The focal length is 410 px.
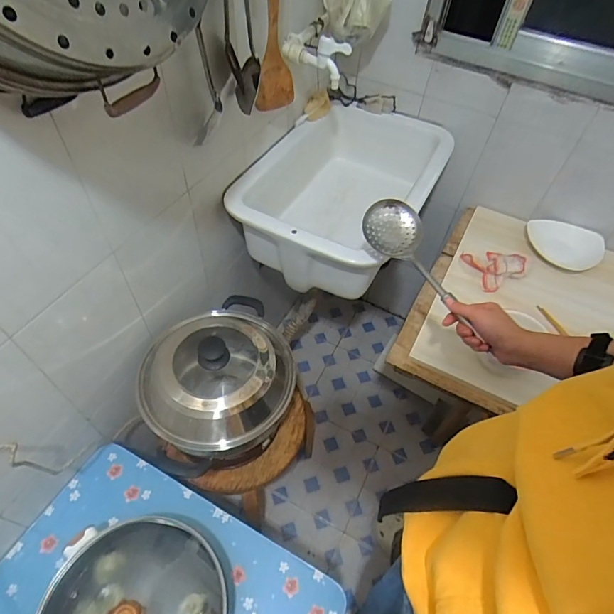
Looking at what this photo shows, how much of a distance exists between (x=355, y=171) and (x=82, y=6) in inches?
36.20

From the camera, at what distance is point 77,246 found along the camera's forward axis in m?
0.616

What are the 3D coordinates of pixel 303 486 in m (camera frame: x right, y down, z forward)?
(-0.010, 0.544, 1.235)

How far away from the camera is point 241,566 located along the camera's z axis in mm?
741

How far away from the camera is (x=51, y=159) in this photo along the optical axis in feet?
1.717

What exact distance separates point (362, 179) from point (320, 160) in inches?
5.76

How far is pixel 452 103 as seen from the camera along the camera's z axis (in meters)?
1.055

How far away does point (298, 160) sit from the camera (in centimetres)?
105.3

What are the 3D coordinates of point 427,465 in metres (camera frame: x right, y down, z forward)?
(0.379, 0.497, 1.283)

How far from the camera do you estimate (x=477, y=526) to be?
360 mm

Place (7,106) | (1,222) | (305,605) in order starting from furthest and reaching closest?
(305,605), (1,222), (7,106)

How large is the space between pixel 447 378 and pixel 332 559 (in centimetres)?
65.8

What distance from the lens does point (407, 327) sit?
3.022 feet

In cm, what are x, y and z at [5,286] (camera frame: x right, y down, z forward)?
(-40.0, -2.7, 54.1)

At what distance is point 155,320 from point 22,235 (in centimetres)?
31.5

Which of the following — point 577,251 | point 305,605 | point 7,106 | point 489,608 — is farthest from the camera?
point 577,251

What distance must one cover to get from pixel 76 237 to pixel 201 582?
0.625m

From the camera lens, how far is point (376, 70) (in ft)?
3.666

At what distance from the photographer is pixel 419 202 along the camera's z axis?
1.240 m

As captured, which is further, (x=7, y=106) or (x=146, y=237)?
(x=146, y=237)

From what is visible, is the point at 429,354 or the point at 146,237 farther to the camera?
the point at 429,354

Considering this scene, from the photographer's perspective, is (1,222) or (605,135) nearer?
(1,222)

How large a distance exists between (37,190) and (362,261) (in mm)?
529
